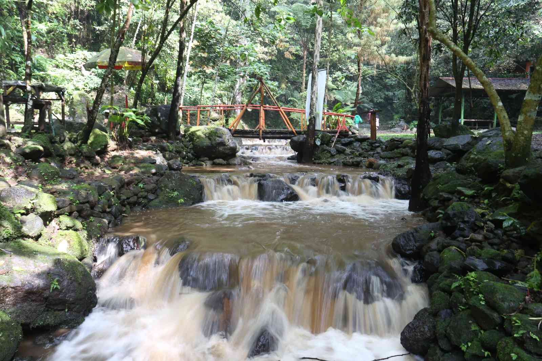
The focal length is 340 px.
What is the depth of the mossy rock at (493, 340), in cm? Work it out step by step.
Edge pixels: (498, 330), (485, 348)
Real span: about 21.5 cm
Apparent span = sqrt((498 - 485)^2 + (348 - 330)^2) = 22 px
Depth = focal length * real span / apparent span = 340 * 21.5 / 22 = 332.3 cm
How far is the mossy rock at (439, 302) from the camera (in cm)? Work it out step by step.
Edge pixels: (436, 290), (436, 314)
Real span: about 28.0 cm
Apparent span = 314 - 290 = 24 px
Depth = focal length * real span / apparent span = 340 * 28.0 / 24 = 396.7 cm
